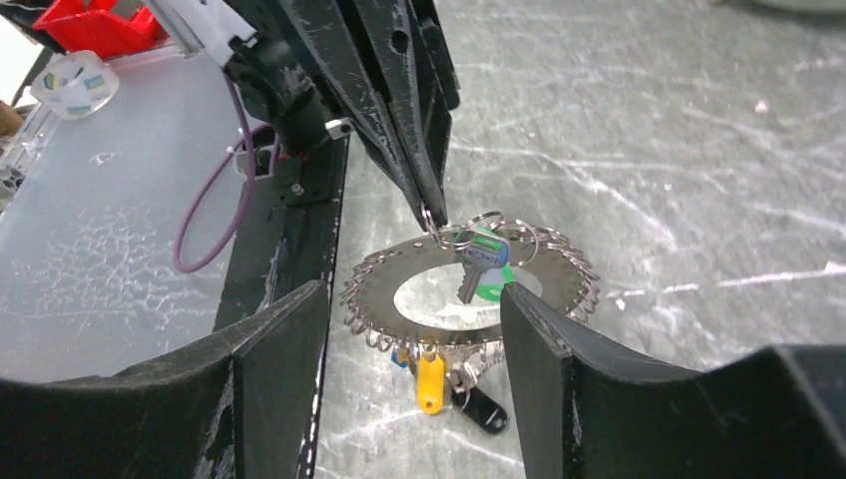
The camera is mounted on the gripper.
<question>If the rule is 'grab the bare silver key at (486,253) unless it is farther from the camera than the yellow key at (427,384)', should the bare silver key at (486,253) be grabbed?</question>
<answer>Yes</answer>
<question>If the bare silver key at (486,253) and the yellow key at (427,384) were towed in a line straight toward the camera, would the yellow key at (427,384) be in front?</question>
<answer>No</answer>
